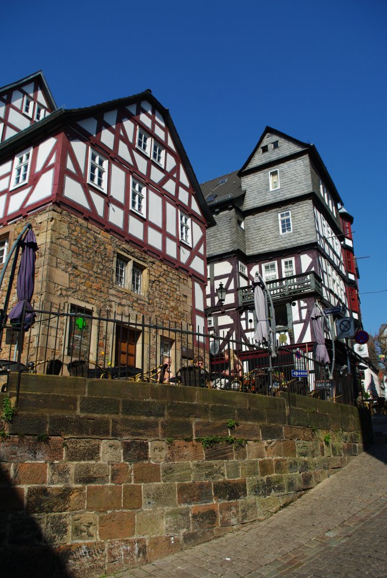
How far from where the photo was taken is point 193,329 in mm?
16920

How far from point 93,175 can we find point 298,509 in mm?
10794

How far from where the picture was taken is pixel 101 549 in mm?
6772

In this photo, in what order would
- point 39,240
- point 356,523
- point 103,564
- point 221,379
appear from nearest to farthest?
point 103,564 → point 356,523 → point 221,379 → point 39,240

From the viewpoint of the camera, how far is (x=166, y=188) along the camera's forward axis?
59.8ft

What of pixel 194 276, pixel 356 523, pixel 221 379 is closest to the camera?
pixel 356 523

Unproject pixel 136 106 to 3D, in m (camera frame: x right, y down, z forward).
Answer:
(-2.06, -6.63, 17.82)

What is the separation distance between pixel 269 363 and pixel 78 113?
31.1 ft

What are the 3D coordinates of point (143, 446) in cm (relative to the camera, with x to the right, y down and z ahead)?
(-77, 245, 762)

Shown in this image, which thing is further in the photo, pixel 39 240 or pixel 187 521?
pixel 39 240

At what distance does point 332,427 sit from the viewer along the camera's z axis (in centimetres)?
1166

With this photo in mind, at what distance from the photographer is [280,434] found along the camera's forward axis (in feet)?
31.8

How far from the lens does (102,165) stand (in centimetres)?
1549

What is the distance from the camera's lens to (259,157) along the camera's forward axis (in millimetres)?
30952

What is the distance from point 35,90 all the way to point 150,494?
858 inches

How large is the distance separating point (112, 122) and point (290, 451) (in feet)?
39.3

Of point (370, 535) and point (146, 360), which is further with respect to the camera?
point (146, 360)

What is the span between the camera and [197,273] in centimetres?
1844

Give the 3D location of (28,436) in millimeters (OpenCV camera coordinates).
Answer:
(-2278, 2039, 6757)

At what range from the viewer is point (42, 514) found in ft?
21.3

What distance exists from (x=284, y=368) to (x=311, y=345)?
12.4 metres

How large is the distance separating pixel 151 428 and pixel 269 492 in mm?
2866

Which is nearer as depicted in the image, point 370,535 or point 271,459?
point 370,535
